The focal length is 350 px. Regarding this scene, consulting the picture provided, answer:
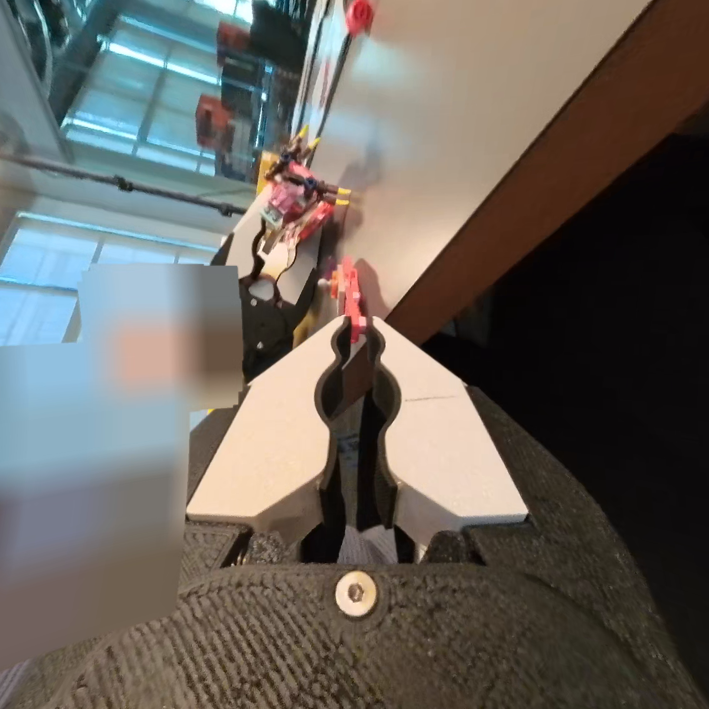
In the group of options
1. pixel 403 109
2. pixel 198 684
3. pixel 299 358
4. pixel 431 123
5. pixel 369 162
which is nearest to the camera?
pixel 198 684

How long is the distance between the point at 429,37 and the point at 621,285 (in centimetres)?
15.0

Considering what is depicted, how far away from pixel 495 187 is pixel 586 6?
0.129 feet

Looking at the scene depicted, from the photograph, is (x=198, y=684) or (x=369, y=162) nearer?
(x=198, y=684)

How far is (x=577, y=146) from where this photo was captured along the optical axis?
0.088 metres

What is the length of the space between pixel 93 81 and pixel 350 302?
6032 millimetres

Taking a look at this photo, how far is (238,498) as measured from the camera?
0.068 meters

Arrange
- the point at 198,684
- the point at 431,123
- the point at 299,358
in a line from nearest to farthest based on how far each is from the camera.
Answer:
the point at 198,684 < the point at 299,358 < the point at 431,123

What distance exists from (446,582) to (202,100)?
16.172ft

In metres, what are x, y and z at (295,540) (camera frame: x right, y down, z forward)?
(-0.012, 0.039, 0.073)

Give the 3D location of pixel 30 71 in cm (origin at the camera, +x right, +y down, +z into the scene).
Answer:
(-236.6, -207.0, 258.1)

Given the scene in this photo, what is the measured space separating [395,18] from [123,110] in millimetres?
5566

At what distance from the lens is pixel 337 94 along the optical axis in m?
0.347

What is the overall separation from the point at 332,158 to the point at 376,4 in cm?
11.3

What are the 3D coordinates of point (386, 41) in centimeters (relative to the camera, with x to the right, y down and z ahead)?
(2.0, -19.3, 21.4)

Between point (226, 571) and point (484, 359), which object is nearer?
point (226, 571)

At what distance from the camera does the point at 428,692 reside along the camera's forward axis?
0.137ft

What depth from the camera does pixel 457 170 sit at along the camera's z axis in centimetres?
12.0

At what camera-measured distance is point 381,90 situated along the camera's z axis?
21.3cm

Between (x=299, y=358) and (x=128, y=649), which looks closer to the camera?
(x=128, y=649)

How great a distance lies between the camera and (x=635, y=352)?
6.58 inches

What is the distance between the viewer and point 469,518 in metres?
0.064

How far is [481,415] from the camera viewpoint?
86mm
